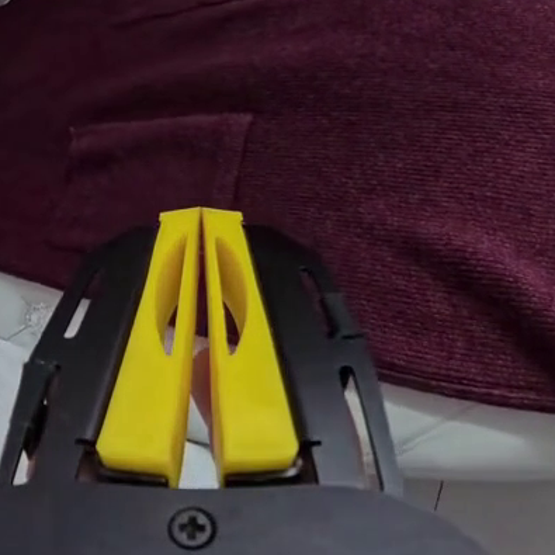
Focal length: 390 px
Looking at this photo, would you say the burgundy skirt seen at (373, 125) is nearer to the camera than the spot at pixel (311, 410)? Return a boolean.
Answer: False
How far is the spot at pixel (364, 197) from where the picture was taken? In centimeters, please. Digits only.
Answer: 26
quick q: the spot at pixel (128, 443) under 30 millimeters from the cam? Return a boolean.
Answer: False
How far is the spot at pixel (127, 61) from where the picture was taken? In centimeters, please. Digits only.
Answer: 32
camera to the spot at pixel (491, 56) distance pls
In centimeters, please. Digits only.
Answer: 25
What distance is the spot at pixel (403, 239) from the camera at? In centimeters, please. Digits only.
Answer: 25
